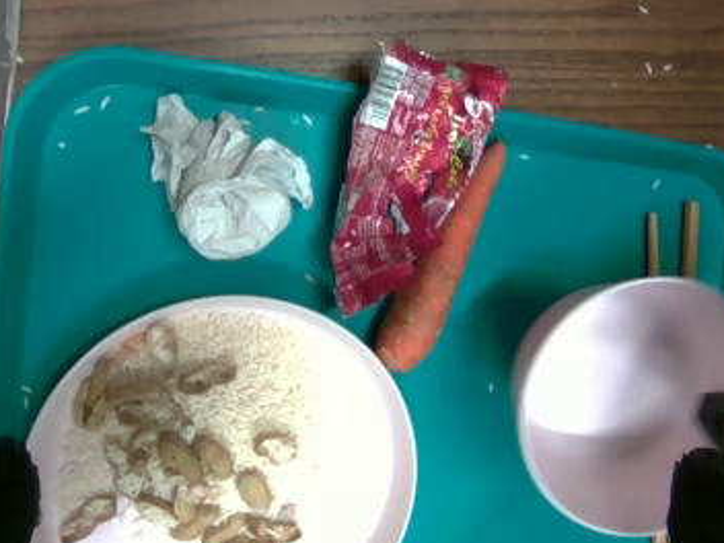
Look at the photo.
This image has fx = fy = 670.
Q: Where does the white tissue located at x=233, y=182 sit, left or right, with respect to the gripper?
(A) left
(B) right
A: (A) left
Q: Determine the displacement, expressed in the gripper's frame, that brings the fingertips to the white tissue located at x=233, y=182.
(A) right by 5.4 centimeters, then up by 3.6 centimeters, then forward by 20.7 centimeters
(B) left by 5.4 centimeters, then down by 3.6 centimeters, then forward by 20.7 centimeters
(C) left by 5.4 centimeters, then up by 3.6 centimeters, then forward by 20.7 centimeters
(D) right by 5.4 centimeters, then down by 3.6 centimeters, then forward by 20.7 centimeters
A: (B) left by 5.4 centimeters, then down by 3.6 centimeters, then forward by 20.7 centimeters
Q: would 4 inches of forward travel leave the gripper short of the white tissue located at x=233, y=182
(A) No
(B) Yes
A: (B) Yes
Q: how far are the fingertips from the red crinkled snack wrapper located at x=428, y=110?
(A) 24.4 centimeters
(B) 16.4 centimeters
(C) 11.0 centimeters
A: (A) 24.4 centimeters
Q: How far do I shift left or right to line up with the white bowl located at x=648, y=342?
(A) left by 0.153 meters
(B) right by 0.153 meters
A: (B) right by 0.153 meters
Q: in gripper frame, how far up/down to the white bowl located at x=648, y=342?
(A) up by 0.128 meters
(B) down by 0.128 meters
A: (B) down by 0.128 meters
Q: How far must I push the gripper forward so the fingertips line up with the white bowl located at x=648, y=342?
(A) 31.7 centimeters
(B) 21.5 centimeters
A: (B) 21.5 centimeters
